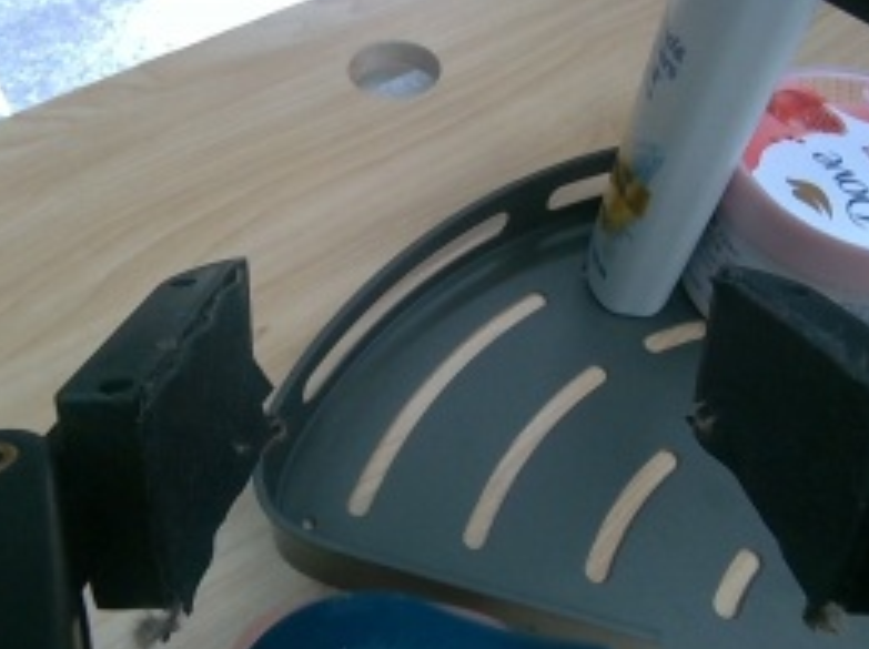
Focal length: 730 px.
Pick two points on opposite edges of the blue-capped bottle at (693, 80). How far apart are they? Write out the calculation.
Physical size ≈ 3.6 cm
Edge pixels: (649, 60), (761, 111)
Apparent size = √((761 − 649)² + (111 − 60)²) = 123 px
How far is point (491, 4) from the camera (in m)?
0.429
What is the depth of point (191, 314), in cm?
8.6
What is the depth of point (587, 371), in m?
0.280
